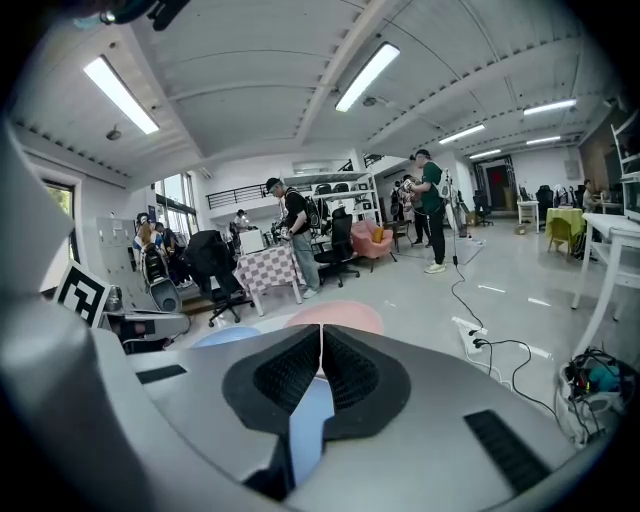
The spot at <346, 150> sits 3.21 m from the camera.
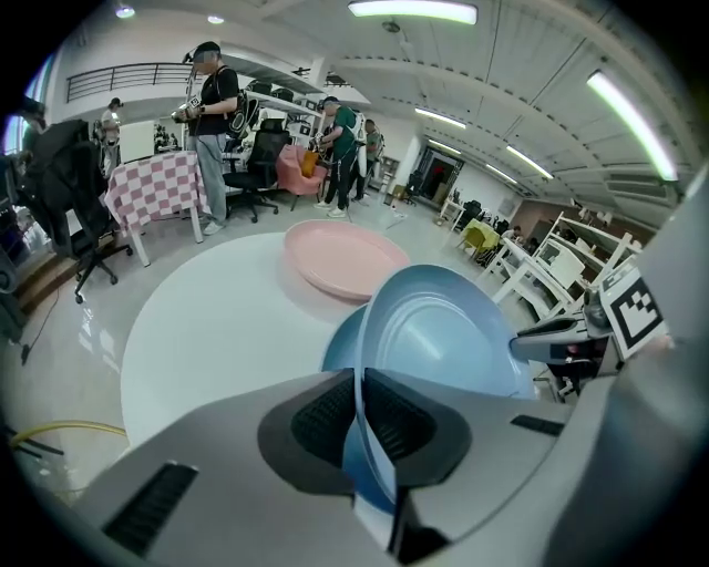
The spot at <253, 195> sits 1.66 m from the camera.
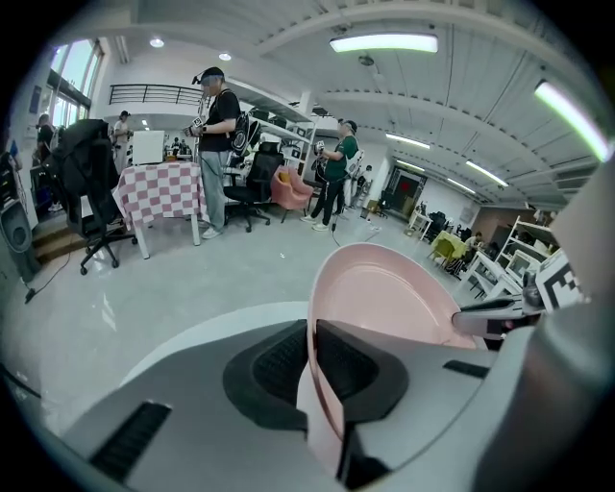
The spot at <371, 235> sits 2.76 m from the camera.
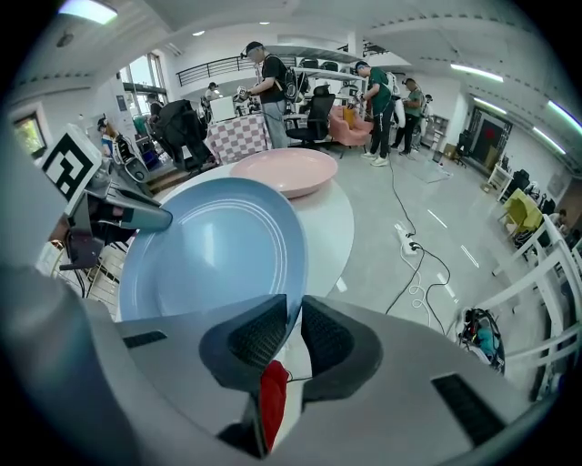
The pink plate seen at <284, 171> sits 0.34 m from the camera.
